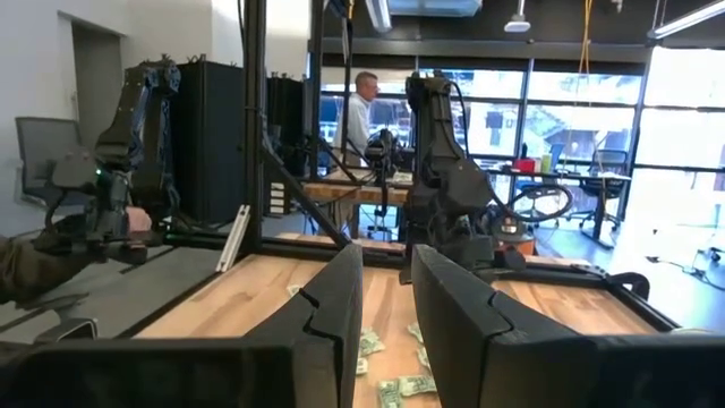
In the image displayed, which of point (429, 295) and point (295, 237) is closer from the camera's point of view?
point (429, 295)

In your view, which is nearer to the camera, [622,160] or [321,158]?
[321,158]

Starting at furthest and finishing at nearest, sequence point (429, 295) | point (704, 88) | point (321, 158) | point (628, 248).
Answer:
point (704, 88) → point (628, 248) → point (321, 158) → point (429, 295)

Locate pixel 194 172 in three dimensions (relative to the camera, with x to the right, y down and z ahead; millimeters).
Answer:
(-1480, -258, 3278)

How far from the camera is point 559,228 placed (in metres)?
4.45

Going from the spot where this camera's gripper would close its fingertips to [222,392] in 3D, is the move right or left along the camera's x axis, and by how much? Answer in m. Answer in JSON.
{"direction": "left", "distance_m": 0.024}

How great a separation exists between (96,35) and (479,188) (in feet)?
15.26

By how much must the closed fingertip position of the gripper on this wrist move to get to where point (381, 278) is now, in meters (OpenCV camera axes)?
(0.029, 0.129, 0.605)

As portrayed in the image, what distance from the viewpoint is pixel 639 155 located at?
431.1 centimetres

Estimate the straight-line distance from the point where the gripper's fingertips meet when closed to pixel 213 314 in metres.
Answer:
0.50

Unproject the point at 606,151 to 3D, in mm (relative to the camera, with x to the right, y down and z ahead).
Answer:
(2970, -609, 4422)

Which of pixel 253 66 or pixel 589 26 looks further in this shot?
pixel 589 26

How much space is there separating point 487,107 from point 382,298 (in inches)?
179.09

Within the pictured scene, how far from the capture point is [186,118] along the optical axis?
3291 mm

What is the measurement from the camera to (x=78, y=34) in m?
3.66

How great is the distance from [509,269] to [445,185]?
0.16m

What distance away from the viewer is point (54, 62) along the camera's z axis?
337.4 centimetres

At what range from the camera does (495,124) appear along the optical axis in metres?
4.67

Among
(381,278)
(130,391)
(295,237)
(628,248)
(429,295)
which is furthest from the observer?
(628,248)

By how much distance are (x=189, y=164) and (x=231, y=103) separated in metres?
0.69

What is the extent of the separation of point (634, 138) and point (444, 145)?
4899mm

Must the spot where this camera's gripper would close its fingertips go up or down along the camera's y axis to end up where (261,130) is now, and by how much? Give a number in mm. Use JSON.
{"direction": "up", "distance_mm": 169}

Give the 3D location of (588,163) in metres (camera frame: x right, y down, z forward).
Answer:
(2.781, -0.464, 4.475)

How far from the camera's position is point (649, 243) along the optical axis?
401.6 centimetres

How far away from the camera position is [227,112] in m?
3.43

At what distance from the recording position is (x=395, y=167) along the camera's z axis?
203.6 cm

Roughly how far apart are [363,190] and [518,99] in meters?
3.63
